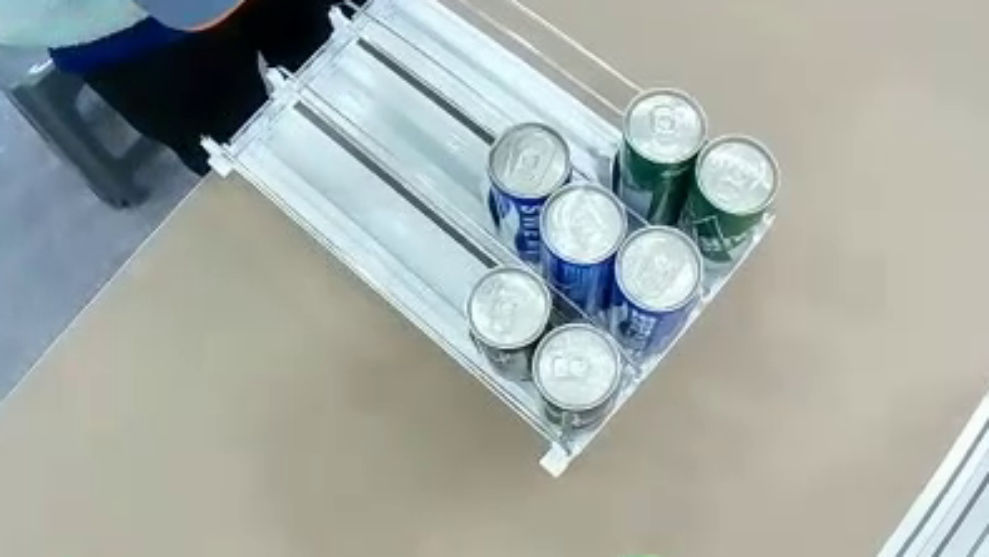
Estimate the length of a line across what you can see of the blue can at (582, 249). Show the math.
Physical span: about 4.5 cm
Endpoints: (543, 249), (618, 249)
Span in the image = 618 - 543 = 75 px
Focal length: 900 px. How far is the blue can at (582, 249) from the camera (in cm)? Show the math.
Distance from the camera = focal length * physical span / span in the image = 900 * 4.5 / 75 = 54.0 cm
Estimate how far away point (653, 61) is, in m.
0.687
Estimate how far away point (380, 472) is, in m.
0.651
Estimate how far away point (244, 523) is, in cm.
66.1
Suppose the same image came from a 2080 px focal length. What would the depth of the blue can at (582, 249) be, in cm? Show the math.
Distance from the camera = focal length * physical span / span in the image = 2080 * 4.5 / 75 = 124.8 cm
